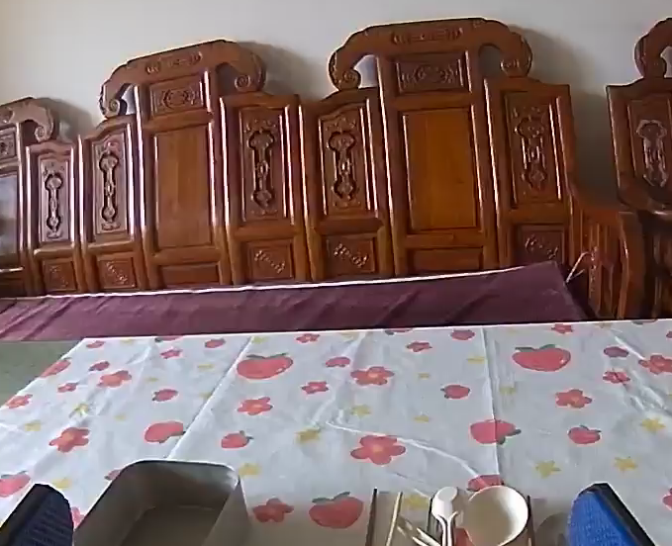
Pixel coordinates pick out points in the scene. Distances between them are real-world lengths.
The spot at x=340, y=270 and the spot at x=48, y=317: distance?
2.7 ft

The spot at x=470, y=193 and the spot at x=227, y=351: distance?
2.7 ft

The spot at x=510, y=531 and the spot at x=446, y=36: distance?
4.3 ft

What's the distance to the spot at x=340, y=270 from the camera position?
5.2 ft

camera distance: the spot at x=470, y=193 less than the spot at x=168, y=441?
no

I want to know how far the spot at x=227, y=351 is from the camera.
3.0 ft

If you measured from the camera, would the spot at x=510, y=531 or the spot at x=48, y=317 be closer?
the spot at x=510, y=531

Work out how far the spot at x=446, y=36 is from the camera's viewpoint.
4.8 ft

